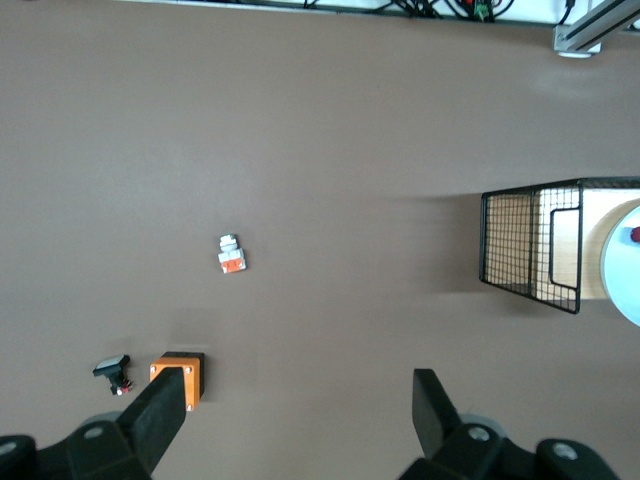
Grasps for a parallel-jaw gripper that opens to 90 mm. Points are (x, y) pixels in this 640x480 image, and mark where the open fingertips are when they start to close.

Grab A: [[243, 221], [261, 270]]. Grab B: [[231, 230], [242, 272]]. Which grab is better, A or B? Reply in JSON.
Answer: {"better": "B", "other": "misses"}

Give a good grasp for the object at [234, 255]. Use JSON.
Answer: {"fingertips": [[216, 259], [248, 246]]}

